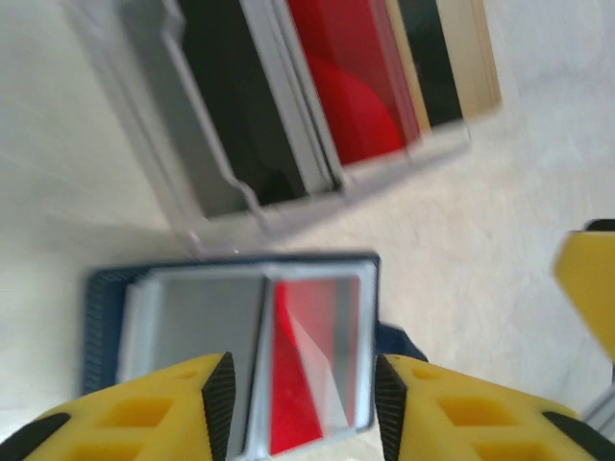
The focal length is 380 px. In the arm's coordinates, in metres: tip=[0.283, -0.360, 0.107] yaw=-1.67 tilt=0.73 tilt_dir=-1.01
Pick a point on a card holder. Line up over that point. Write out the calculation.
Card holder: pixel (101, 316)
Spot straight below the gripper: (188, 307)
Gap right in the picture ≈ -0.033 m
Gap up in the picture ≈ 0.002 m
Picture right, in the arm's axes = (cos(yaw), sin(yaw)) = (cos(-1.67), sin(-1.67)) = (-0.099, -0.995)
Picture up, in the arm's axes = (-sin(yaw), cos(yaw)) = (0.995, -0.099)
Move = gap right * picture right + gap up * picture up = -0.033 * (-0.099, -0.995) + 0.002 * (0.995, -0.099) = (0.005, 0.033) m
New position = tip + move = (0.283, -0.360) + (0.005, 0.033) = (0.288, -0.327) m
Distance to move = sqrt(0.005^2 + 0.033^2) = 0.033 m
Lined up already (within 0.02 m)? 0.033 >= 0.02, so no
